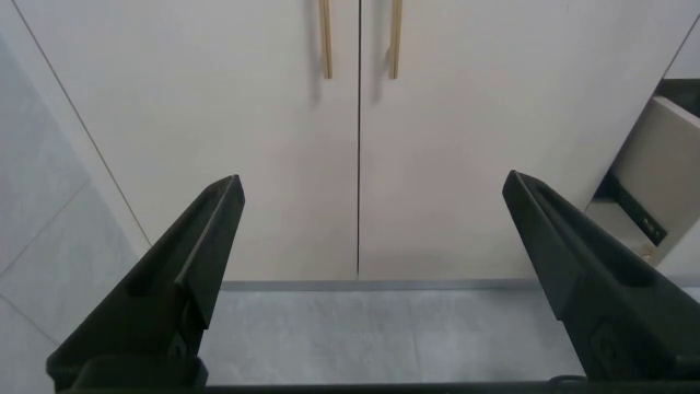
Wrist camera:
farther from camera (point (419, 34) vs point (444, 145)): point (444, 145)
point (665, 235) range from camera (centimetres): 53.9
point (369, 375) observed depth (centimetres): 69.6
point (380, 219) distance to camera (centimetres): 60.2
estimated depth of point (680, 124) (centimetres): 47.6
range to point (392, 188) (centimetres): 55.9
